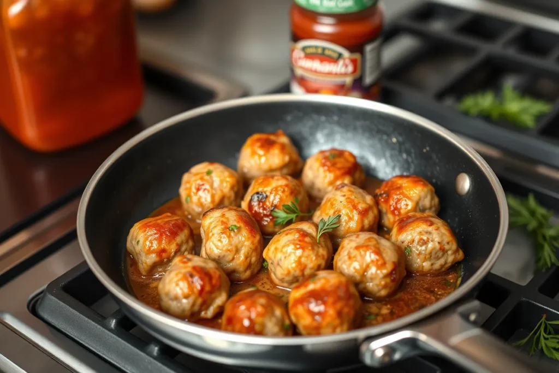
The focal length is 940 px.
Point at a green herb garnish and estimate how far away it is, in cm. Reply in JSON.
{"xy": [506, 106], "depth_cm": 74.0}
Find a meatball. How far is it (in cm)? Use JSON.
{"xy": [232, 241], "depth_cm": 56.6}
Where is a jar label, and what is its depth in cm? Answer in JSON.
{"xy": [335, 68], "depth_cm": 68.2}
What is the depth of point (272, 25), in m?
0.939
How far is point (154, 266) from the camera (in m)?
0.578
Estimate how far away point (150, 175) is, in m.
0.651
